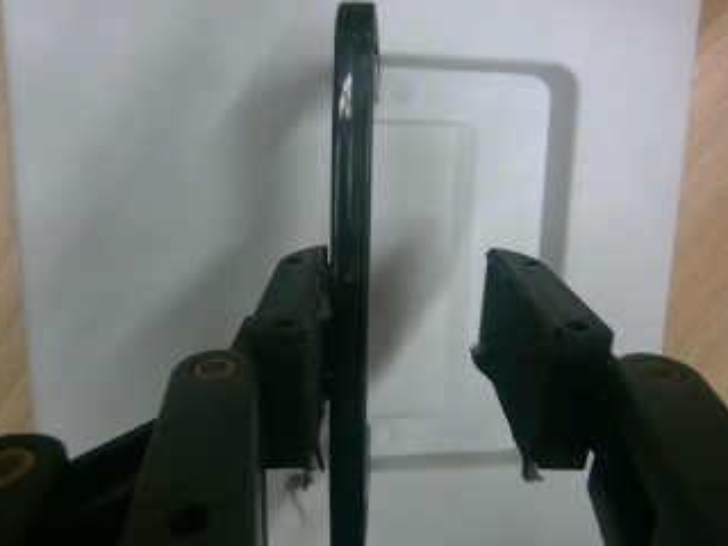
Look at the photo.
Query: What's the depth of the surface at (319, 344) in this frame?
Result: 84 millimetres
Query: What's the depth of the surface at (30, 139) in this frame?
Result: 127 millimetres
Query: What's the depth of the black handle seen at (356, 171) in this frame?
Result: 82 millimetres
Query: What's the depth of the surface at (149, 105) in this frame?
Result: 129 millimetres
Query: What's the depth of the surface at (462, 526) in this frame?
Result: 150 millimetres
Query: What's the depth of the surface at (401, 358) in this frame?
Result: 140 millimetres
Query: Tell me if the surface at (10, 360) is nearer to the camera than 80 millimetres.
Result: No
